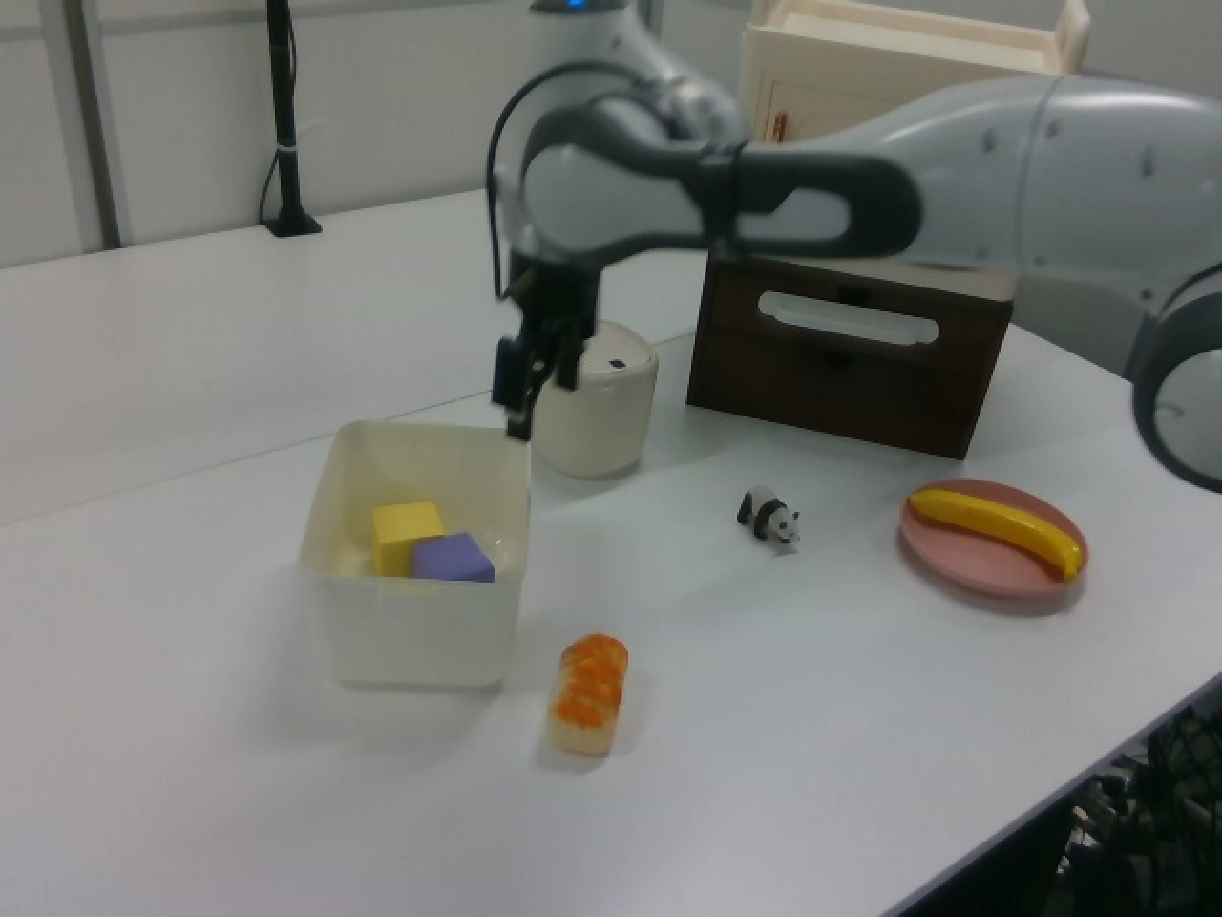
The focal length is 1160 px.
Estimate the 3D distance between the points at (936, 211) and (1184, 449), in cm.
18.1
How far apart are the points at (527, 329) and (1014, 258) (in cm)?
39.6
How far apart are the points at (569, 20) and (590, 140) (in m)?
0.119
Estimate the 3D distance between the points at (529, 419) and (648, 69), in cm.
30.2
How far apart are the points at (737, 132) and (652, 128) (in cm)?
9.0
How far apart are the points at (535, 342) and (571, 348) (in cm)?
10.2
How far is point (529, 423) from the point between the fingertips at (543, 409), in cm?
5.4
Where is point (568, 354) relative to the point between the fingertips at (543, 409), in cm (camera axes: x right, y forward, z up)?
2.1, 1.2, 4.9
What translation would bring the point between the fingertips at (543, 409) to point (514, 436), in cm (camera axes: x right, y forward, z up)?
-2.1, -4.5, -2.4
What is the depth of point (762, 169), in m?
0.658
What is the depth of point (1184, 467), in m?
0.580
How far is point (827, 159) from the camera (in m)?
0.644
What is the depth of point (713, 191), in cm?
67.4
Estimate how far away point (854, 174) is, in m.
0.637
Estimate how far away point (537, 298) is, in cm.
89.8
